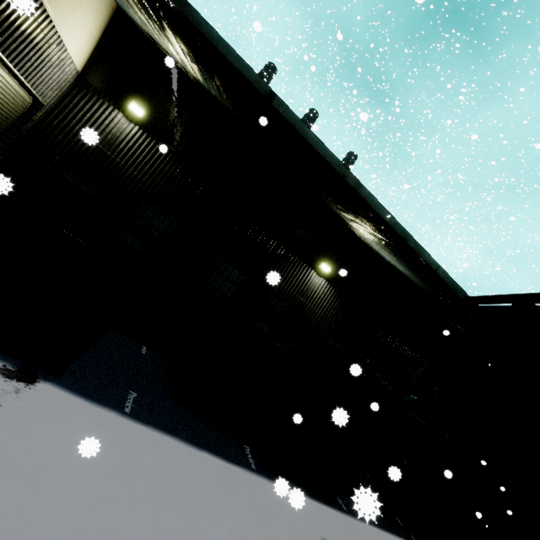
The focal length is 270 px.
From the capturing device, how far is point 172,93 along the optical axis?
31.4 ft

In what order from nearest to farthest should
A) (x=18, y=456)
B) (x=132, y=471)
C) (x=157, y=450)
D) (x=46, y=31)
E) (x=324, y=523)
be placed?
1. (x=18, y=456)
2. (x=132, y=471)
3. (x=157, y=450)
4. (x=324, y=523)
5. (x=46, y=31)

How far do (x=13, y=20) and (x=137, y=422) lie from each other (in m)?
8.66

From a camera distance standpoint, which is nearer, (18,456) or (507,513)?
(18,456)

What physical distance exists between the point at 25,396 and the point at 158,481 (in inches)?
75.6

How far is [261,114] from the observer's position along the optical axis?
5.54 metres

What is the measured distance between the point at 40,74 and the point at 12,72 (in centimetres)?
79

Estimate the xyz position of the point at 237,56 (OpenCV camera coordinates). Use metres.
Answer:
(-0.52, -3.38, 4.29)

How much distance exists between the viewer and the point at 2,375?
3.33 m

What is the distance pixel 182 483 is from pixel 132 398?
5.56 ft

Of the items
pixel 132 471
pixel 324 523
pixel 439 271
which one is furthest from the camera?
pixel 439 271

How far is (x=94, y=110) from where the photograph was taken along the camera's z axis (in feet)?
28.9

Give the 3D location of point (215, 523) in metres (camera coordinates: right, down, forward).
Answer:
(-0.67, 3.12, 3.33)

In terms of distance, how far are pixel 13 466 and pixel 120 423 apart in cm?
145

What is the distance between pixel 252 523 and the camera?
12.2 ft

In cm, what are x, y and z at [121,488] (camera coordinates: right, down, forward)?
(-162, 239, 296)

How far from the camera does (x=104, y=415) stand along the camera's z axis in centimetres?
382

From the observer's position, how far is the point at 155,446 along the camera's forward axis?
3.89m

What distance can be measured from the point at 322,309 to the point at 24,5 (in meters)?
11.7

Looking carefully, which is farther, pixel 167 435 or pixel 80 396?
pixel 167 435

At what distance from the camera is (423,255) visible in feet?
19.5

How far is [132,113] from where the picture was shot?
9195mm

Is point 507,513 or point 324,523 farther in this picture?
point 507,513
